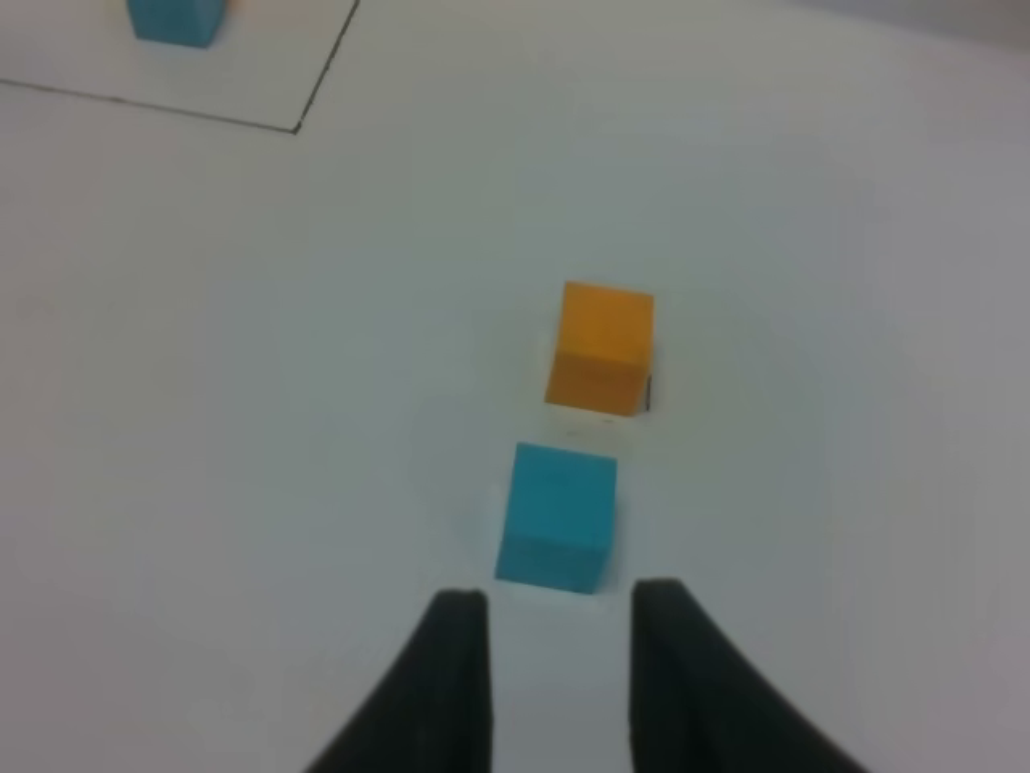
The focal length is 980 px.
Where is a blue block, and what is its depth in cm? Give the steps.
Pixel: (556, 516)
Edges: (549, 587), (573, 453)
Size in pixels = sqrt((573 - 549)^2 + (587 - 453)^2) = 136 px
Real size ≈ 5.2 cm
Depth = focal length * real size / size in pixels = 980 * 5.2 / 136 = 37.5 cm
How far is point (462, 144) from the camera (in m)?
0.53
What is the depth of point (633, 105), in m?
0.57
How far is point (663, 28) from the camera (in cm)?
61.9
